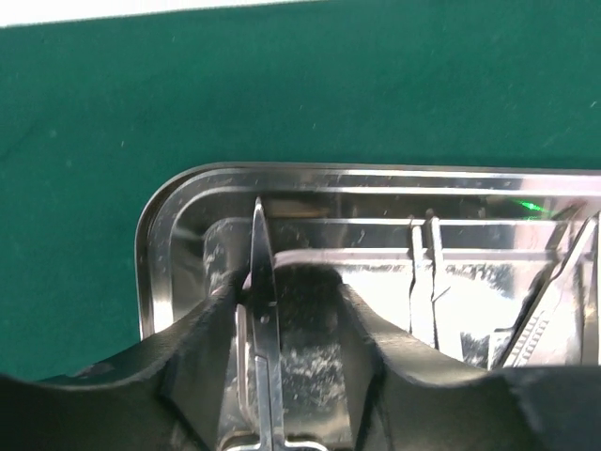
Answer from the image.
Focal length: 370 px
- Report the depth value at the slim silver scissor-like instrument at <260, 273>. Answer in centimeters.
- approximately 14.3 cm
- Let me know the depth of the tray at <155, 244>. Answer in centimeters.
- approximately 14.2 cm
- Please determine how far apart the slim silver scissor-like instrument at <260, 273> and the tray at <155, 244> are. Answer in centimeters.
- approximately 4.3 cm
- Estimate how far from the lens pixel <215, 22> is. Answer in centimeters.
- approximately 13.0 cm
